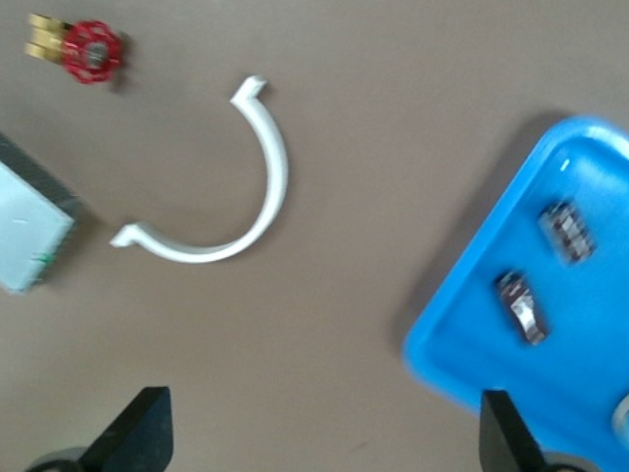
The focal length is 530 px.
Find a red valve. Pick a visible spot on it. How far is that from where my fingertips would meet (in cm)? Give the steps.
Where the fingertips would meet: at (325, 417), depth ≈ 16.4 cm
Red valve: at (91, 45), depth ≈ 41.5 cm
Ahead = object depth − fingertip depth = 41.5 − 16.4 = 25.1 cm
Right of the fingertips ≈ -20.3 cm
Down from the fingertips ≈ -20.1 cm
Straight-line distance = √(ahead² + right² + down²) = √(25.1² + (-20.3)² + (-20.1)²) = 38.0 cm
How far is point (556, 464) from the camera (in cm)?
11.0
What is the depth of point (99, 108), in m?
0.464
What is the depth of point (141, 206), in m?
0.482
